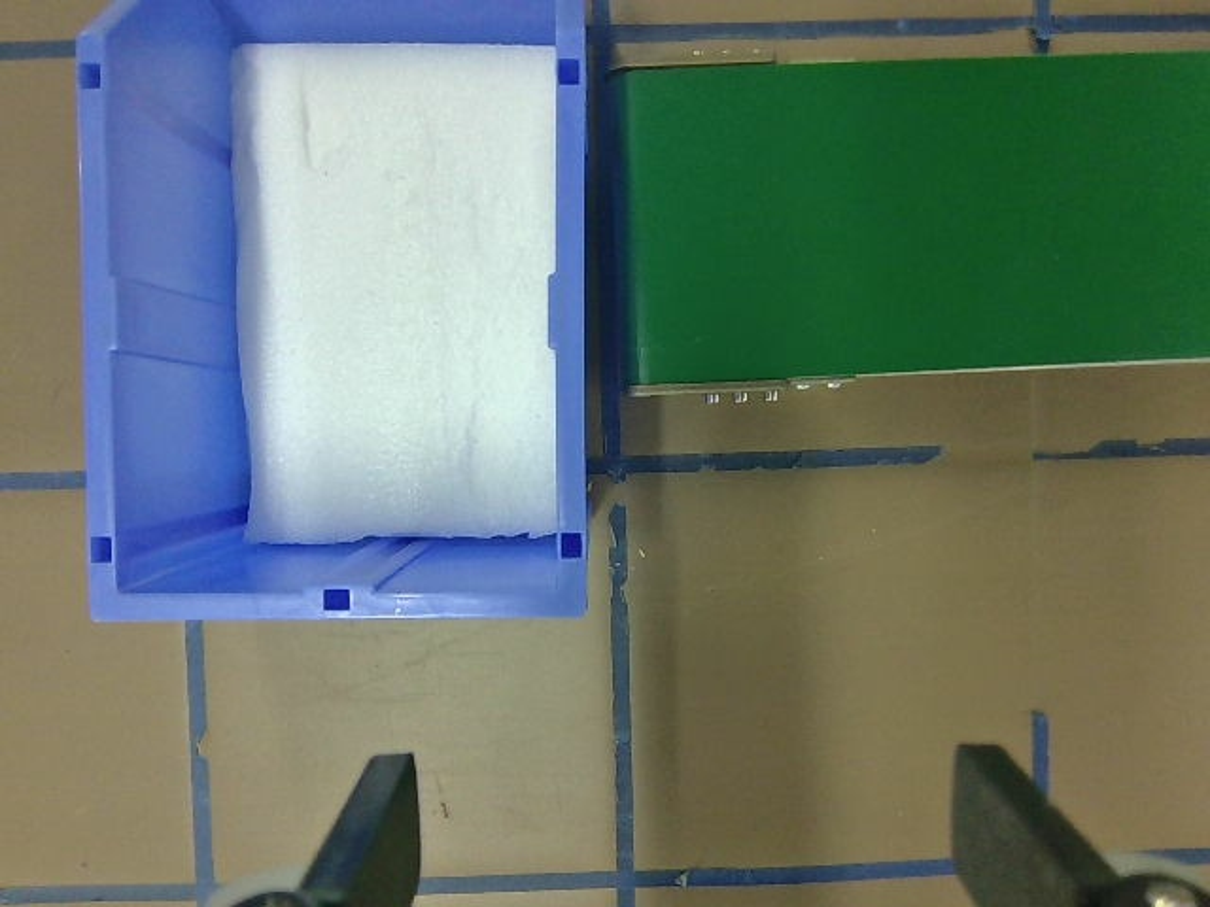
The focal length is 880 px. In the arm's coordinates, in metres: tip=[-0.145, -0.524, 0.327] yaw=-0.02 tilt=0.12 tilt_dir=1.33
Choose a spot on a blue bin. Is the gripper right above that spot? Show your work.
Blue bin: pixel (171, 556)
Going straight down, the gripper lands at: (623, 558)
Offset right in the image ≈ -0.206 m
Offset up in the image ≈ 0.016 m
Image right, in the arm's axes = (cos(yaw), sin(yaw)) = (cos(-0.02), sin(-0.02)) = (1.000, -0.020)
Image up, in the arm's axes = (-sin(yaw), cos(yaw)) = (0.020, 1.000)
Move = offset right × image right + offset up × image up = -0.206 × (1.000, -0.020) + 0.016 × (0.020, 1.000) = (-0.206, 0.020) m
New position = tip + move = (-0.145, -0.524) + (-0.206, 0.020) = (-0.351, -0.504) m
Length of the move = √((-0.206)² + 0.020²) = 0.207 m
Lined up (within 0.02 m)? 0.207 ≥ 0.02, so no
